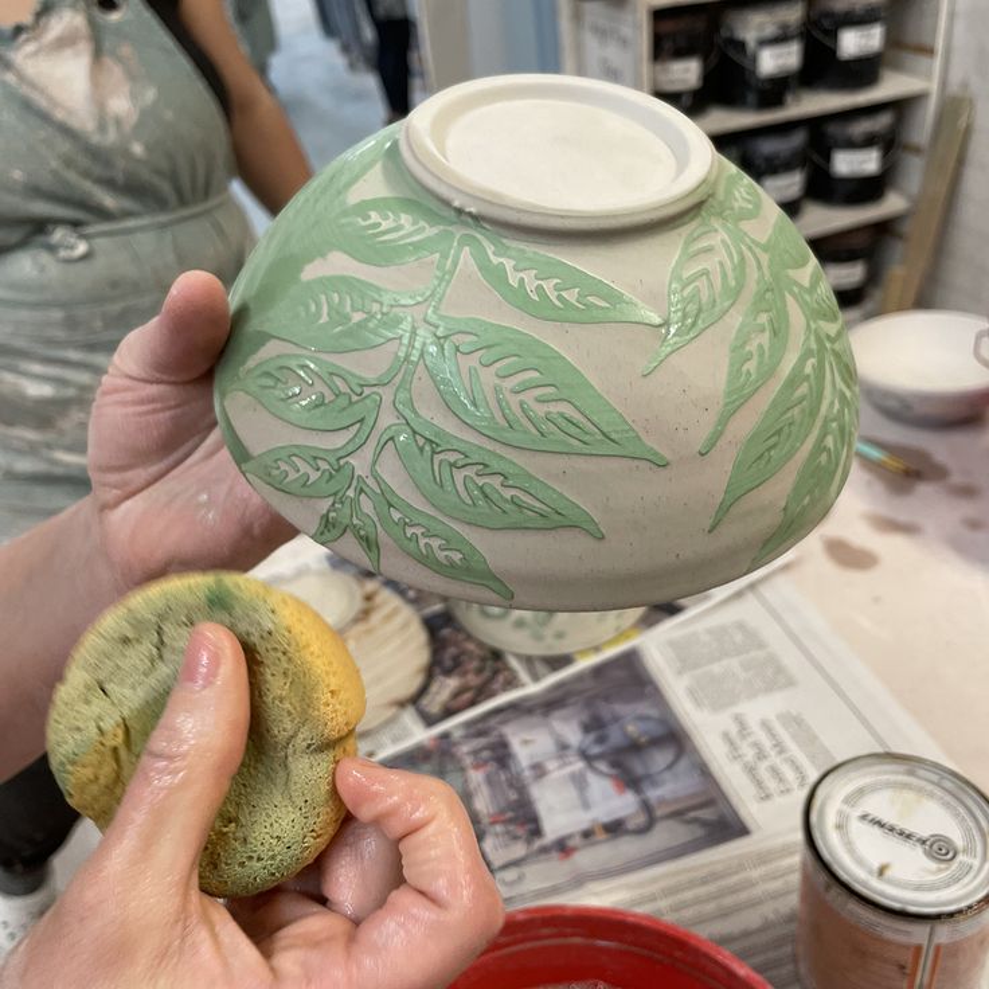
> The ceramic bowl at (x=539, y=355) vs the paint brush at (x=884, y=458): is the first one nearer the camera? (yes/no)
Yes.
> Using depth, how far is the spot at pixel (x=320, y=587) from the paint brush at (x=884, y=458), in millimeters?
313
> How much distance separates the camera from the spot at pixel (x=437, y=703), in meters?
0.649
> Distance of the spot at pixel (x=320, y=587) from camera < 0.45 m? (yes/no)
No.
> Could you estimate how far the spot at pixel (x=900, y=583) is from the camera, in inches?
27.2
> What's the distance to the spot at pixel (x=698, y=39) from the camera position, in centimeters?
90.2
